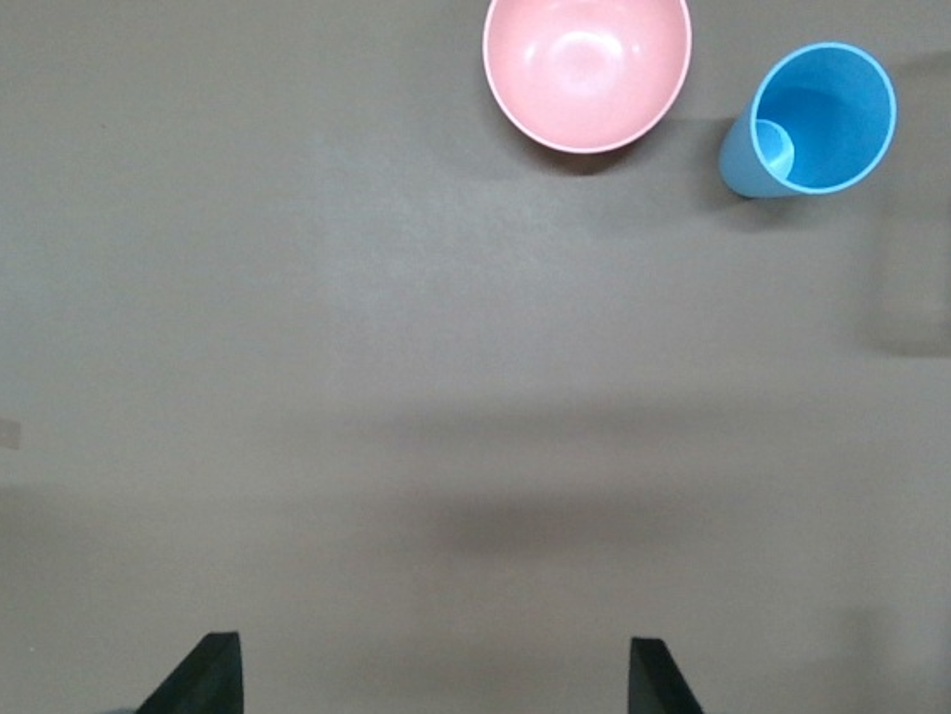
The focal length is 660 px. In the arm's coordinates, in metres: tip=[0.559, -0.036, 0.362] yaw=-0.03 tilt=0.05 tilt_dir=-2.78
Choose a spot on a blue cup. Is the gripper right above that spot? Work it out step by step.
Blue cup: pixel (815, 126)
Spot straight below the gripper: (487, 425)
Error right in the image ~ 0.226 m
Error up in the image ~ 0.211 m
Image right, in the arm's axes = (cos(yaw), sin(yaw)) = (cos(-0.03), sin(-0.03)) = (1.000, -0.030)
Image up, in the arm's axes = (-sin(yaw), cos(yaw)) = (0.030, 1.000)
Move = error right * image right + error up * image up = 0.226 * (1.000, -0.030) + 0.211 * (0.030, 1.000) = (0.232, 0.204) m
Goal = tip + move = (0.559, -0.036) + (0.232, 0.204) = (0.791, 0.168) m
Distance to move = sqrt(0.232**2 + 0.204**2) = 0.309 m
Lined up (within 0.02 m)? 0.309 >= 0.02, so no
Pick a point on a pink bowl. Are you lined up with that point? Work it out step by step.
Pink bowl: pixel (585, 72)
Spot straight below the gripper: (487, 425)
Error right in the image ~ 0.072 m
Error up in the image ~ 0.257 m
Image right, in the arm's axes = (cos(yaw), sin(yaw)) = (cos(-0.03), sin(-0.03)) = (1.000, -0.030)
Image up, in the arm's axes = (-sin(yaw), cos(yaw)) = (0.030, 1.000)
Move = error right * image right + error up * image up = 0.072 * (1.000, -0.030) + 0.257 * (0.030, 1.000) = (0.080, 0.255) m
Goal = tip + move = (0.559, -0.036) + (0.080, 0.255) = (0.639, 0.219) m
Distance to move = sqrt(0.080**2 + 0.255**2) = 0.267 m
Lined up (within 0.02 m)? 0.267 >= 0.02, so no
